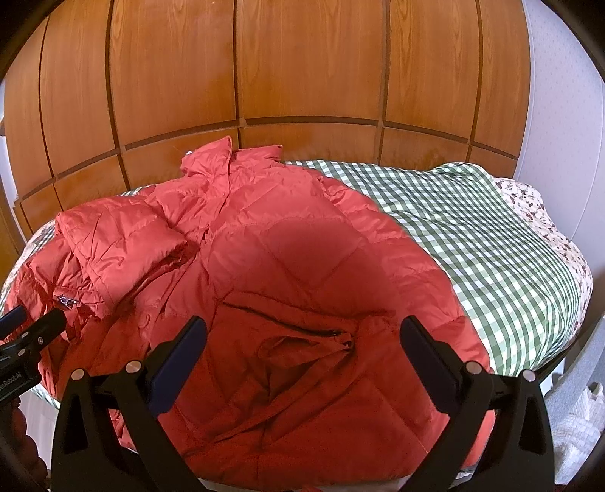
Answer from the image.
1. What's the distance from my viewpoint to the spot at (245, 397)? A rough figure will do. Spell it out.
fifteen centimetres
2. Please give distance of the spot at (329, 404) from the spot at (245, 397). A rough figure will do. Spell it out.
six centimetres
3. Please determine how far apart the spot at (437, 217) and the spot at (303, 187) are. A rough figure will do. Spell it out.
thirty-one centimetres
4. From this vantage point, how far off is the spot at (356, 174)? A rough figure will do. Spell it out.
fifty-four centimetres
